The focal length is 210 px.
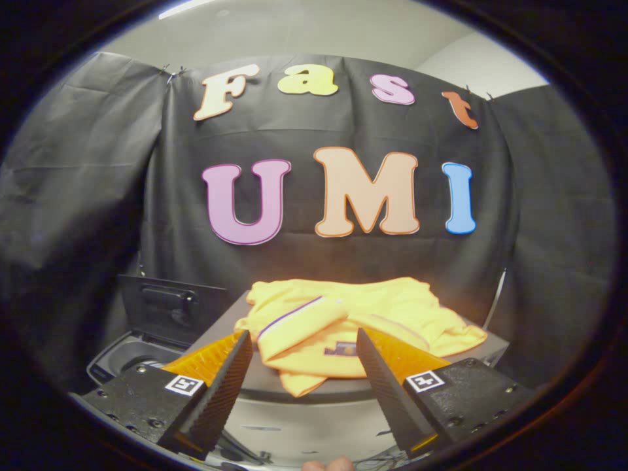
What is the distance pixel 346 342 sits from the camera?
177 mm

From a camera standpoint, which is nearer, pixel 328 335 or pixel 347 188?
pixel 328 335

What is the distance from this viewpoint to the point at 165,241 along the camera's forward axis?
61.5 centimetres

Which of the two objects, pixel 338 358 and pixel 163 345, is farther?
pixel 163 345

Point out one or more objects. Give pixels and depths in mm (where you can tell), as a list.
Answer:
- yellow shirt (356, 320)
- grey tabletop (225, 324): 253 mm
- washing machine (123, 356)

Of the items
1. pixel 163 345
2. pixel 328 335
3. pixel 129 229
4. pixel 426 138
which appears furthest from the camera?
pixel 426 138

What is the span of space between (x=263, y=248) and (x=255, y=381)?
1.735 feet

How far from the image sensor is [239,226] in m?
0.65

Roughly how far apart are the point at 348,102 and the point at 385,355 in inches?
30.76

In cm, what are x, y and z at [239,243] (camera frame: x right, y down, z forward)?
(-23.9, 2.8, 65.6)

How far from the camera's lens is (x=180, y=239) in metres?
0.64

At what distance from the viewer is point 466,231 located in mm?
623

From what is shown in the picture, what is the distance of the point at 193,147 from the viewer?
596 mm

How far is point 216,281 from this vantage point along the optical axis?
0.66 metres

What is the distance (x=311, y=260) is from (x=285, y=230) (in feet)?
0.42

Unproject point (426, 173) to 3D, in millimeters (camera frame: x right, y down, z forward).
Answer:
(369, -238, 607)

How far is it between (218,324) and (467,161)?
0.92 meters

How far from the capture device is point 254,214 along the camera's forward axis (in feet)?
2.10
